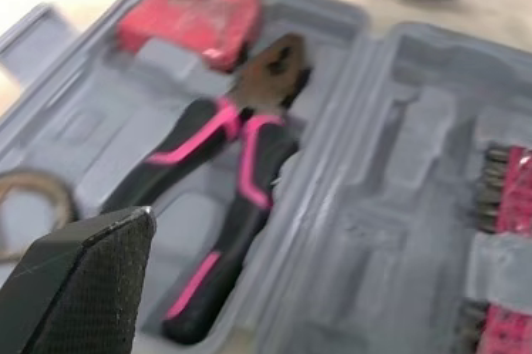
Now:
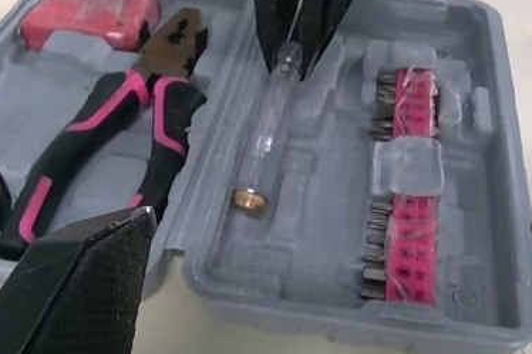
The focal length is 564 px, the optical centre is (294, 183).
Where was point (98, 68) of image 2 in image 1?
[191, 89]
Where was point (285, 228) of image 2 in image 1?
[364, 315]
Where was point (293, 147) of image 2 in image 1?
[386, 219]
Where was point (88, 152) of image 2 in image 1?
[167, 184]
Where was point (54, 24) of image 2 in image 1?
[152, 30]
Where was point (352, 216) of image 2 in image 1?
[439, 318]
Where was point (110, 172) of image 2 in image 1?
[187, 216]
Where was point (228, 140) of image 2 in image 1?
[317, 202]
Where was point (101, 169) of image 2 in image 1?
[179, 210]
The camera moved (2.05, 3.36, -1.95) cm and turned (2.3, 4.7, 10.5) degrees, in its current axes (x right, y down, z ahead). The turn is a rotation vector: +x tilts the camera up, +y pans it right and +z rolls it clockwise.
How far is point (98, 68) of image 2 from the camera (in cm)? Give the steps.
In image 1: (191, 89)
Lens distortion: small
Without the rotation = (191, 89) rotated by (-2.3, -4.7, -10.5) degrees = (130, 135)
Disparity in y = 135 - 68 = 67 px
Pixels from centre = 135 - 183 = -48 px
Depth = (focal length * move down - pixels from centre * move ahead) / disparity = (564 * 3.36 - (-48) * (-1.95)) / 67 = (1895.04 - 93.6) / 67 = 1801.44 / 67 = 26.9 cm
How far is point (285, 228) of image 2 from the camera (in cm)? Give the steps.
In image 1: (364, 315)
Lens distortion: small
Without the rotation = (364, 315) rotated by (-2.3, -4.7, -10.5) degrees = (343, 327)
Disparity in y = 327 - 228 = 99 px
Pixels from centre = 327 - 183 = 144 px
Depth = (focal length * move down - pixels from centre * move ahead) / disparity = (564 * 3.36 - 144 * (-1.95)) / 99 = (1895.04 - (-280.8)) / 99 = 2175.84 / 99 = 22.0 cm
